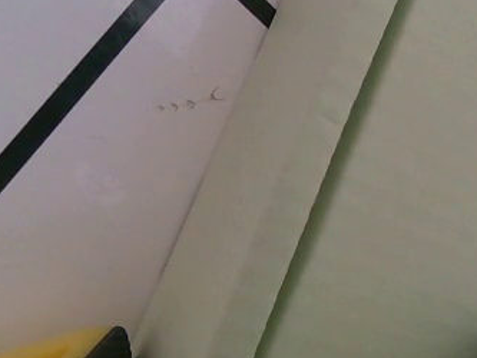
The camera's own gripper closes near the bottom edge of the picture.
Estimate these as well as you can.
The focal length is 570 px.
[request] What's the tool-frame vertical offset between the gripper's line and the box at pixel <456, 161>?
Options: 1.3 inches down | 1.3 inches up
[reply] 1.3 inches up
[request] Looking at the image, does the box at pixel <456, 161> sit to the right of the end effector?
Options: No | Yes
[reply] Yes
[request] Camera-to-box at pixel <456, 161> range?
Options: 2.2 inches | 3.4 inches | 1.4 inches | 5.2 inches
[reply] 3.4 inches
